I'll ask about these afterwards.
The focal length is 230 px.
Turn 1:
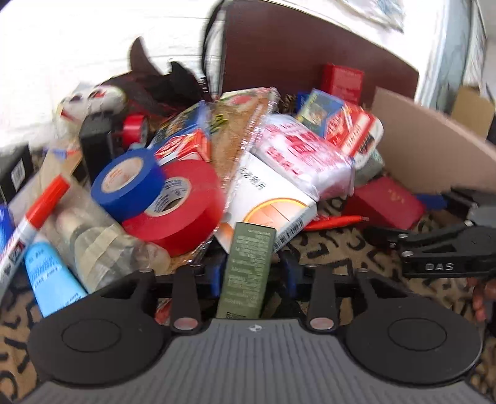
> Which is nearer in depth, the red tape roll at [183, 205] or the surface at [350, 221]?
the red tape roll at [183, 205]
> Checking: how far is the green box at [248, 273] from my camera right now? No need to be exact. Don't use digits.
one hundred twenty-four millimetres
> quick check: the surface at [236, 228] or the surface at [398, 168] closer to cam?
the surface at [236, 228]
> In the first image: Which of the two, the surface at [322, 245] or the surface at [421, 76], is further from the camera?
the surface at [421, 76]
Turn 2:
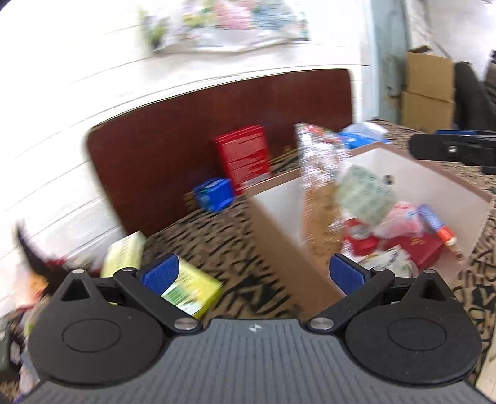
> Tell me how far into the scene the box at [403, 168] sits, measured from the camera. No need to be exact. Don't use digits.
three hundred eighty-two millimetres
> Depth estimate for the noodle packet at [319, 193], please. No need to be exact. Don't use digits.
three hundred twenty-nine millimetres
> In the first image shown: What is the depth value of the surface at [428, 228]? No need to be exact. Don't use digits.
two hundred twenty-seven millimetres
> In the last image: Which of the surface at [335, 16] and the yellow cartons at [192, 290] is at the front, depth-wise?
the yellow cartons at [192, 290]
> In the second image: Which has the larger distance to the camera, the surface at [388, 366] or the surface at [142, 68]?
the surface at [142, 68]
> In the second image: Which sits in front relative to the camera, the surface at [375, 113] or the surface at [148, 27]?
the surface at [148, 27]
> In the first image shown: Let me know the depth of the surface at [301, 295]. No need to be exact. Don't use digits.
ninety-nine millimetres
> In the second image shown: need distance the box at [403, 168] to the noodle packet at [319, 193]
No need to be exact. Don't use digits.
two hundred nine millimetres
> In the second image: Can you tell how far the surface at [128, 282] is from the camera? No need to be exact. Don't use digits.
eighty millimetres
